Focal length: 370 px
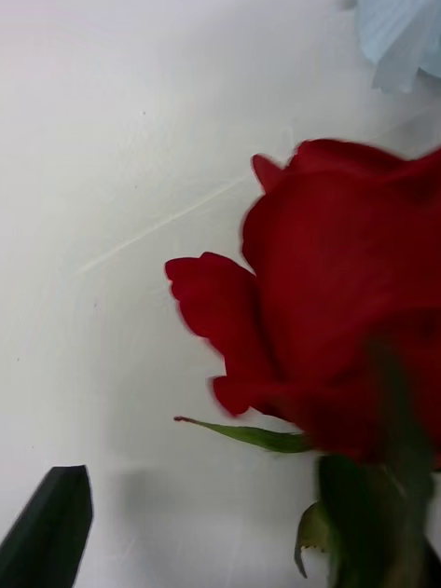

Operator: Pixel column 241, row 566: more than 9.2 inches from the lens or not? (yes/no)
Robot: no
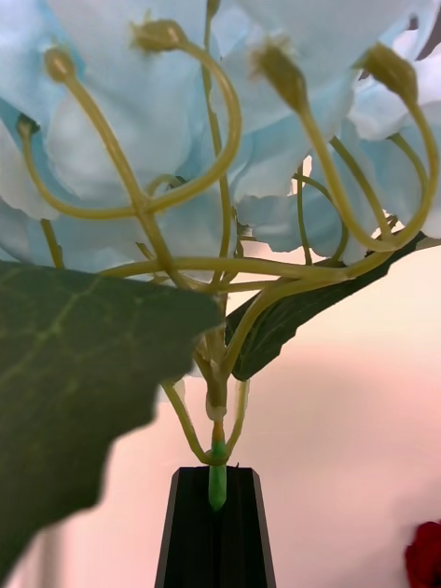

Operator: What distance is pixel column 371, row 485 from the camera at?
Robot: Approximately 10.9 inches.
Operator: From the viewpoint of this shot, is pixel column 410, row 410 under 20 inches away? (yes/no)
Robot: yes
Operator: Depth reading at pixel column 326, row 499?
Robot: Its depth is about 10.8 inches.
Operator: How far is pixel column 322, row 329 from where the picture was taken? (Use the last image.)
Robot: Maybe 11.7 inches.
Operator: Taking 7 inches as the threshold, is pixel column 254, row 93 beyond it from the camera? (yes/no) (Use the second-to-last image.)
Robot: no
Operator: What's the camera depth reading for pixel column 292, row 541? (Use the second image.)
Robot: Looks like 10.5 inches.
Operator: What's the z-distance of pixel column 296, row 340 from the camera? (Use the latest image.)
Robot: It's about 11.7 inches away.
